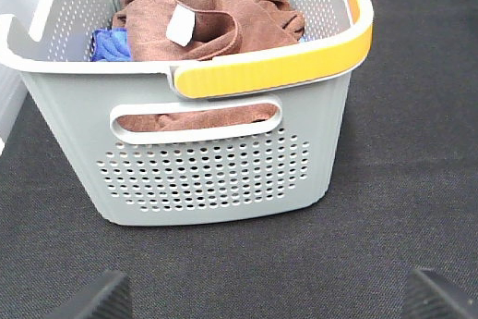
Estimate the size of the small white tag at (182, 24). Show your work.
Actual size ~ 3.4 cm
Endpoints: (175, 41), (190, 8)
Apparent size = sqrt((190 - 175)**2 + (41 - 8)**2) = 36 px
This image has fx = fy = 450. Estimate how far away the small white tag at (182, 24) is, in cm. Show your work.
Distance = focal length * actual size / apparent size = 450 * 3.4 / 36 = 42.5 cm
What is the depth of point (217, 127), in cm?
36.4
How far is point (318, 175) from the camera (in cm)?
40.3
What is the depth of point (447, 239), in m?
0.414
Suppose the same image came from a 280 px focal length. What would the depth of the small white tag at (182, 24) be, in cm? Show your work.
Distance = focal length * actual size / apparent size = 280 * 3.4 / 36 = 26.4 cm
